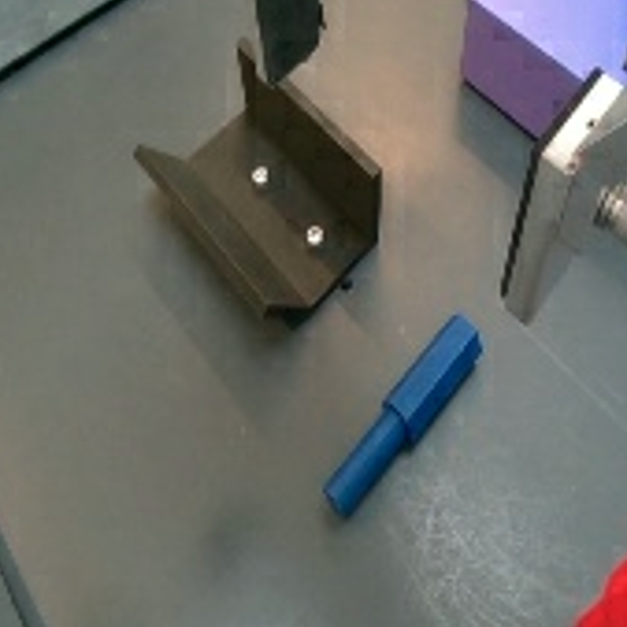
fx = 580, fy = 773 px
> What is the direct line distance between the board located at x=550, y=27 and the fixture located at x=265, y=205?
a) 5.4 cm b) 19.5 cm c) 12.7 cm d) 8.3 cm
b)
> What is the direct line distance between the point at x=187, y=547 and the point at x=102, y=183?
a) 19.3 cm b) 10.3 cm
a)
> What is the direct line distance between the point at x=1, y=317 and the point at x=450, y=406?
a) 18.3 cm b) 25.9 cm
b)
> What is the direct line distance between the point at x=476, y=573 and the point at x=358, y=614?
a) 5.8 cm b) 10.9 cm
a)
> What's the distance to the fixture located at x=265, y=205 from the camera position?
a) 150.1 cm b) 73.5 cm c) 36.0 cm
c)
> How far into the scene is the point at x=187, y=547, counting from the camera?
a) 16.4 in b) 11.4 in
b)
